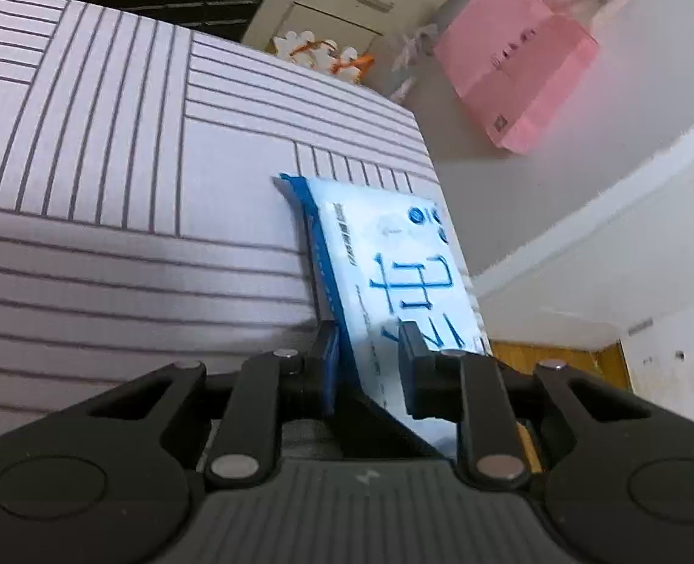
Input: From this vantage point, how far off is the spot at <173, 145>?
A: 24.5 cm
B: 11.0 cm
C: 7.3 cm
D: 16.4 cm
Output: D
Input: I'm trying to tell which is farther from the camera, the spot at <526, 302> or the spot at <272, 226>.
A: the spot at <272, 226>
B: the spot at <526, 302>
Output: B
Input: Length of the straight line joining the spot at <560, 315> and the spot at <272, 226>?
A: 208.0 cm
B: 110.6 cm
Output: B
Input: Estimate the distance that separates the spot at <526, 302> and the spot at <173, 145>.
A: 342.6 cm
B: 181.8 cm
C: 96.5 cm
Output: C
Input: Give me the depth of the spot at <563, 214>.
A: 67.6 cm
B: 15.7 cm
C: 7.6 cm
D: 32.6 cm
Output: A
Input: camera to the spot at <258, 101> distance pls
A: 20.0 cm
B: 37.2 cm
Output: A
